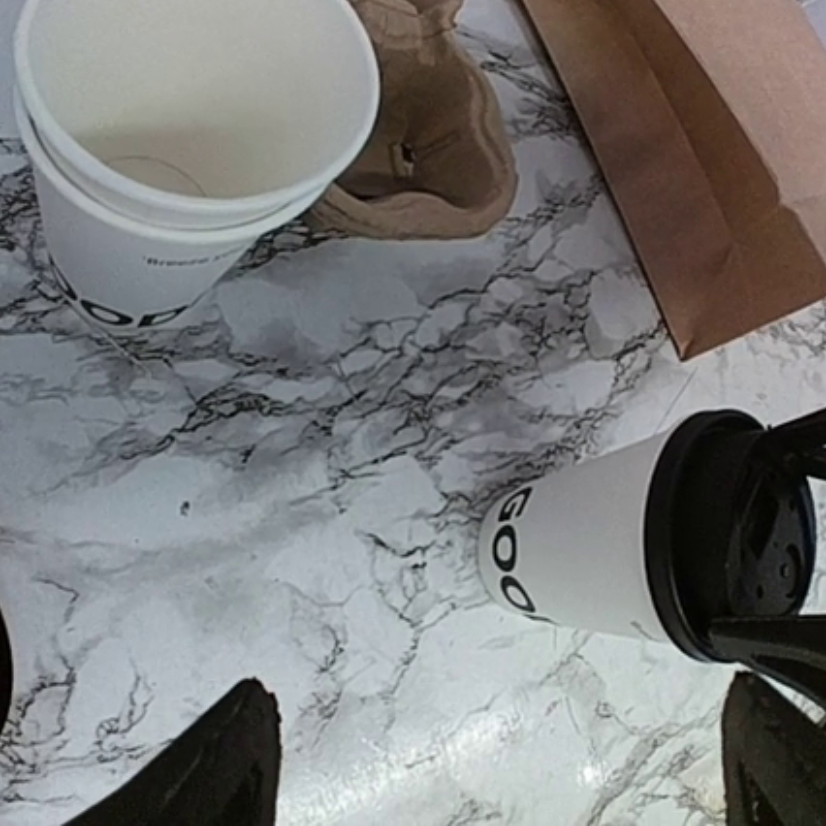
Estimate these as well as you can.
- If the end effector should aim straight at the cup near (198, 70), what in-plane move is needed, in mm? Number only. Use signs: + is right and down.
= [-93, -100]
- How far forward until the jaws are level with the cup near (198, 70), in mm? Number only.
= 135
